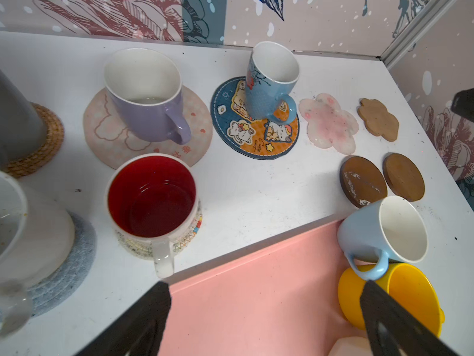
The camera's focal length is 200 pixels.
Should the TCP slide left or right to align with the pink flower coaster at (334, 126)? right
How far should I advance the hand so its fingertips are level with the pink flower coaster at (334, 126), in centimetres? 38.8 cm
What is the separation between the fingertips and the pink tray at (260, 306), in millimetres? 208 mm
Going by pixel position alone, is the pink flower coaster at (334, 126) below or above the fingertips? above
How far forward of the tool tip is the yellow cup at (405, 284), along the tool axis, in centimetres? 11.7 cm
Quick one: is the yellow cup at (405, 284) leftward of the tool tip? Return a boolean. false
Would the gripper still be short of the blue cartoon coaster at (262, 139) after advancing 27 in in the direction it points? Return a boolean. false
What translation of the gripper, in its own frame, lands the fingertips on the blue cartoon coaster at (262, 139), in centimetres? 0.3 cm to the left / 2.7 cm down / 30.1 cm forward
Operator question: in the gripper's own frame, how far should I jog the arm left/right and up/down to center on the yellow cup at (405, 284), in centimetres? 19.1 cm to the right / 15.7 cm down
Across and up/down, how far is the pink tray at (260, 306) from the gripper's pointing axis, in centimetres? 0.5 cm to the left / 18.0 cm down
